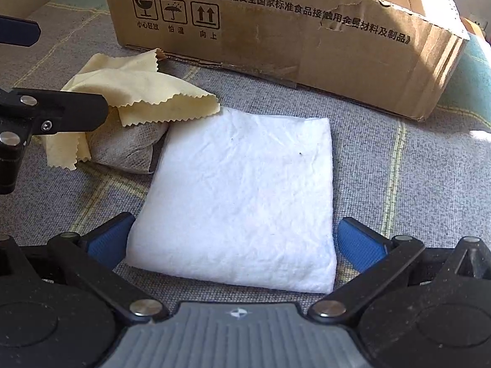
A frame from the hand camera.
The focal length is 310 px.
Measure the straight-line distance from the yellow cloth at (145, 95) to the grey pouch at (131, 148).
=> 0.030 m
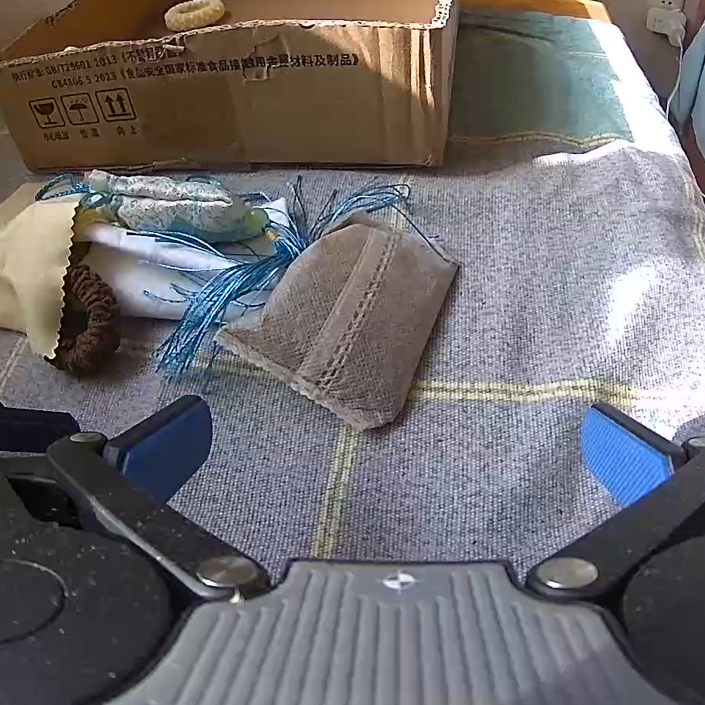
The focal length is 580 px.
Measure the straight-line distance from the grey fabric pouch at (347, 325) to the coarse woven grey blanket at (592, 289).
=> 0.101 m
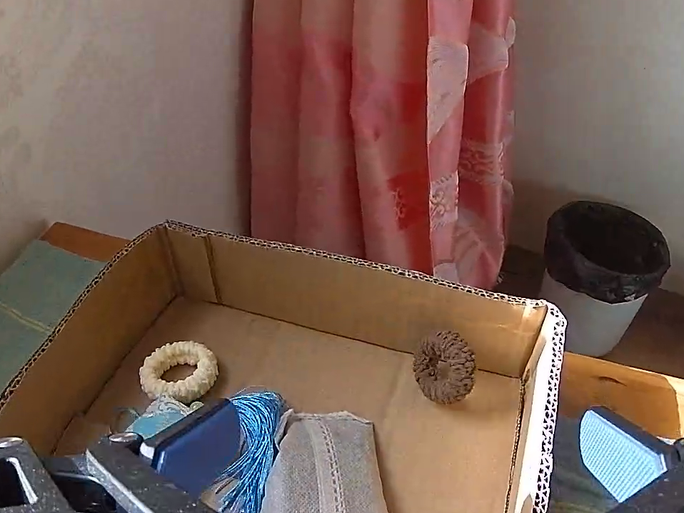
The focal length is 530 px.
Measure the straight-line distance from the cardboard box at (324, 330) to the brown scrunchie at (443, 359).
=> 0.080 m
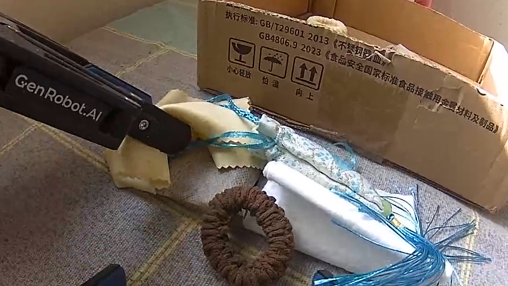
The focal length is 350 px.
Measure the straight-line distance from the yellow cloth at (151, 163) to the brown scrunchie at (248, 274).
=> 0.072 m
